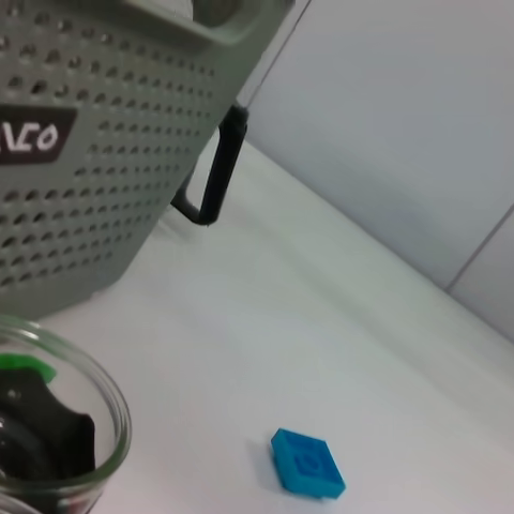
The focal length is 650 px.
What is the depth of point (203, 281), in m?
0.459
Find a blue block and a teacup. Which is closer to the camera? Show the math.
Blue block: pixel (306, 464), depth ≈ 32.5 cm
Teacup: pixel (17, 429), depth ≈ 22.8 cm
Depths: 22.8 < 32.5
Closer to the camera: teacup
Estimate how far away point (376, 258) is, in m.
0.808
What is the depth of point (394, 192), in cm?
89.1
